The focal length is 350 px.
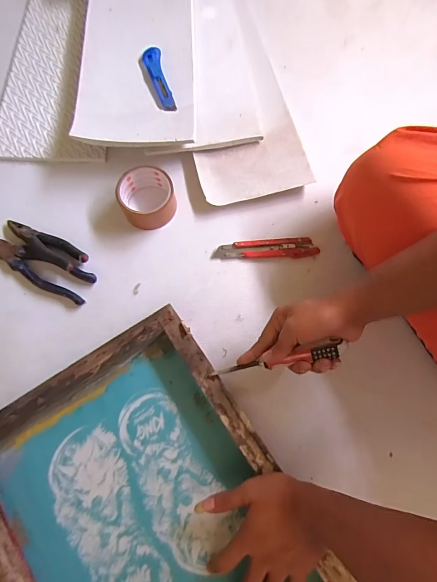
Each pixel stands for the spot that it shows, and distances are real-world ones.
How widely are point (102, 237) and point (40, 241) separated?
0.092 meters

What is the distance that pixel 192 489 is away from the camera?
0.474m

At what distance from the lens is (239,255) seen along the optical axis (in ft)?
1.831

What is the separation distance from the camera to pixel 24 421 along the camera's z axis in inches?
18.25

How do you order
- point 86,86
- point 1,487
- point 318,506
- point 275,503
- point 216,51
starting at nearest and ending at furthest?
point 318,506 < point 275,503 < point 1,487 < point 86,86 < point 216,51

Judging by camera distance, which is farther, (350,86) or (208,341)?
(350,86)

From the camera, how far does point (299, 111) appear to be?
622mm

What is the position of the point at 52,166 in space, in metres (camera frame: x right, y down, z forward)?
(-0.279, -0.209, 0.589)

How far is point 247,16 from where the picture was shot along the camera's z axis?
26.10 inches

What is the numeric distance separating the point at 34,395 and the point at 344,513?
0.390 meters

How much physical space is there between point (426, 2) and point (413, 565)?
2.976 ft

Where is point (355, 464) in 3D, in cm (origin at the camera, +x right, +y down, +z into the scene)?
(18.8, 23.8, 48.0)

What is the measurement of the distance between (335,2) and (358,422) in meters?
0.778

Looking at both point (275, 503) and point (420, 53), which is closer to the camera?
point (275, 503)

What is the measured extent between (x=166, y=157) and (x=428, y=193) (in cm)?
39.1

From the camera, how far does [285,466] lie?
478mm

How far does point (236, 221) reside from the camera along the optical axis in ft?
1.882

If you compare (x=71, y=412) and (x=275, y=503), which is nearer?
(x=275, y=503)

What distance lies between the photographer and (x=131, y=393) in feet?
1.657

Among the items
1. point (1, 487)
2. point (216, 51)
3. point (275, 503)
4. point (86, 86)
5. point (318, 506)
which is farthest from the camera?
point (216, 51)

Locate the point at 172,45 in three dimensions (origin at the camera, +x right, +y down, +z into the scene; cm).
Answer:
(-8.1, -43.1, 61.6)

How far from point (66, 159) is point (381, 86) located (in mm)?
585

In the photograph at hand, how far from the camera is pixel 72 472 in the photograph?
473mm
